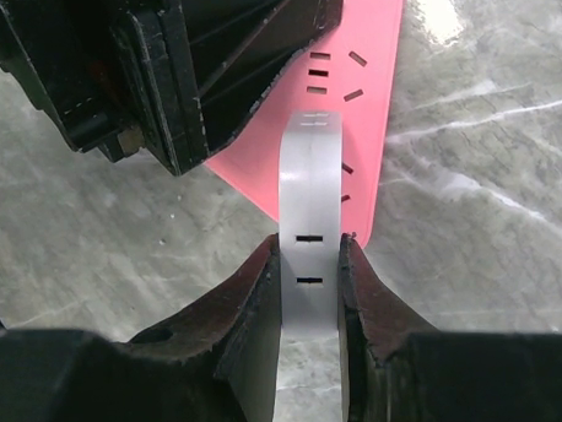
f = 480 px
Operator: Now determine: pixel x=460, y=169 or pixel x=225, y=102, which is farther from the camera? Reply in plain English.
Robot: Pixel x=460, y=169, it's more distant.
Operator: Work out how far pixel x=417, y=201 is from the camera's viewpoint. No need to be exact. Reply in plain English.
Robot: Depth: 217 millimetres.
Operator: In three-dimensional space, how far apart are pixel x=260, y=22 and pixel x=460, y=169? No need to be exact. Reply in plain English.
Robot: It comes to 118 millimetres.
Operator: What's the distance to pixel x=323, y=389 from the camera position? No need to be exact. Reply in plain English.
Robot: Maybe 32 millimetres.
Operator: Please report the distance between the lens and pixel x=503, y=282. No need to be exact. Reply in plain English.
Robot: 218 millimetres.
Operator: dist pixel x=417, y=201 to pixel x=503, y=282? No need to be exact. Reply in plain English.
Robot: My estimate is 56 millimetres.
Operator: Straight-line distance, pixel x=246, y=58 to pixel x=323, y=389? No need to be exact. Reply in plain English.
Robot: approx 127 millimetres
